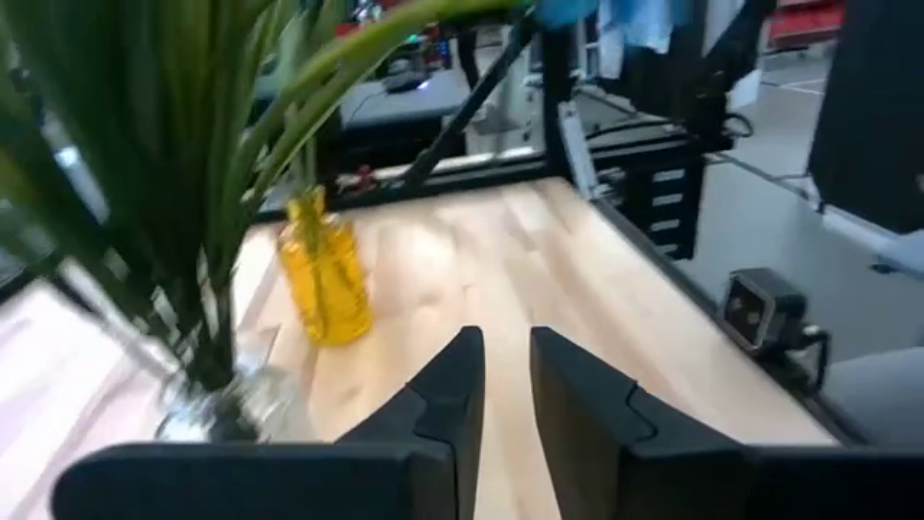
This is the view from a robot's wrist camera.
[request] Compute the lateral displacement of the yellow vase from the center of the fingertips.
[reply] 0.126 m to the left.
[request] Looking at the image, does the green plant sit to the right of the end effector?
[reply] Nope.
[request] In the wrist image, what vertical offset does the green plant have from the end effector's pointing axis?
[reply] 0.062 m up.
